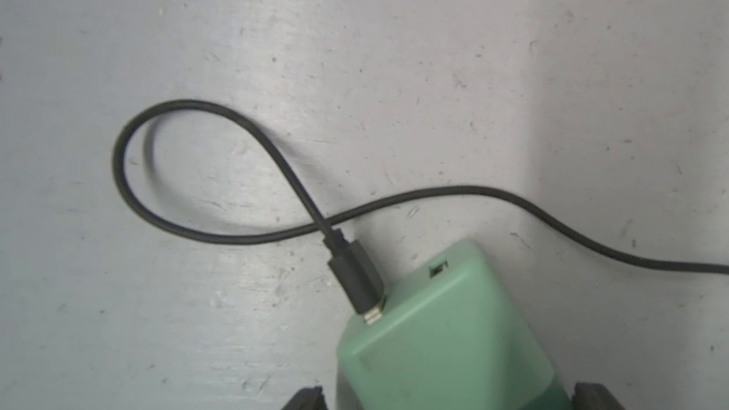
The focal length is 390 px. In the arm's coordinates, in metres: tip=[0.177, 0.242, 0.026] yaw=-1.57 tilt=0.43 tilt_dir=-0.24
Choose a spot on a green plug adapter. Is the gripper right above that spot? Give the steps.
Green plug adapter: at (449, 371)
Going straight down, the gripper lands at: (435, 397)
Error right in the picture ≈ 0.001 m
Error up in the picture ≈ 0.012 m
Picture right, in the arm's axes = (cos(yaw), sin(yaw)) = (cos(-1.57), sin(-1.57)) = (0.001, -1.000)
Picture up, in the arm's axes = (-sin(yaw), cos(yaw)) = (1.000, 0.001)
Move = error right × picture right + error up × picture up = 0.001 × (0.001, -1.000) + 0.012 × (1.000, 0.001) = (0.012, -0.001) m
New position = tip + move = (0.177, 0.242) + (0.012, -0.001) = (0.189, 0.241) m
Length of the move = √(0.012² + (-0.001)²) = 0.012 m
Lined up (within 0.02 m)? 0.012 < 0.02, so yes
